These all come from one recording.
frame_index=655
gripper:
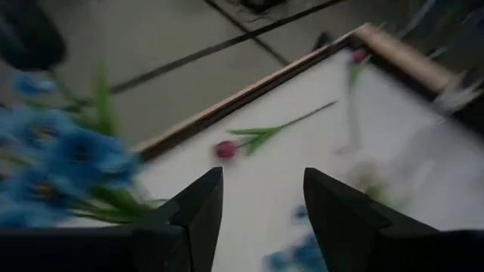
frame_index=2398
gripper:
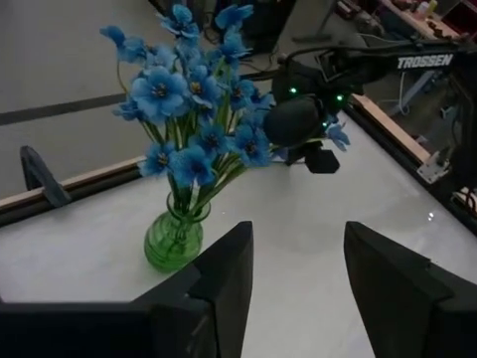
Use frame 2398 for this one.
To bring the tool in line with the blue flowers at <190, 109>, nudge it left.
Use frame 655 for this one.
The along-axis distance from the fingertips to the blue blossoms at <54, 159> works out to 1.4 cm.
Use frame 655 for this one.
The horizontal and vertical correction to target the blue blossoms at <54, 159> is 10.5 cm left and 0.4 cm up.
